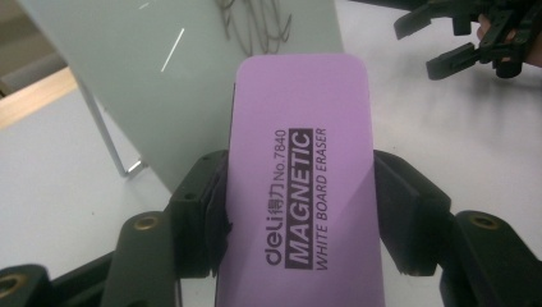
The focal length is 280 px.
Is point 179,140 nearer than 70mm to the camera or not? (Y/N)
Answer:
N.
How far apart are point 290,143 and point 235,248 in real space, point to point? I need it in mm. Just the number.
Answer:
34
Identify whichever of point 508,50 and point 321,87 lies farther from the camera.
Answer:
point 508,50
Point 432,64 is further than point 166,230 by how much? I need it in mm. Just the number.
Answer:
199
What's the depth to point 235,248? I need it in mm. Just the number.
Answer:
78
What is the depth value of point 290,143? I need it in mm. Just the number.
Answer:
84
